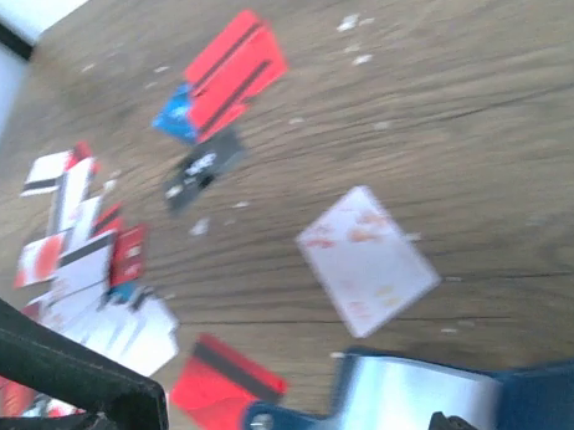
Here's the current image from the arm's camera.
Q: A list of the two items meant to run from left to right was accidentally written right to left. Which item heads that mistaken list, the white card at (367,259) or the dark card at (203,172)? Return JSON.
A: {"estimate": "the white card"}
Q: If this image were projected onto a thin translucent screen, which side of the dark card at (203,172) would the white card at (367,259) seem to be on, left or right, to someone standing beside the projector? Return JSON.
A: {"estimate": "right"}
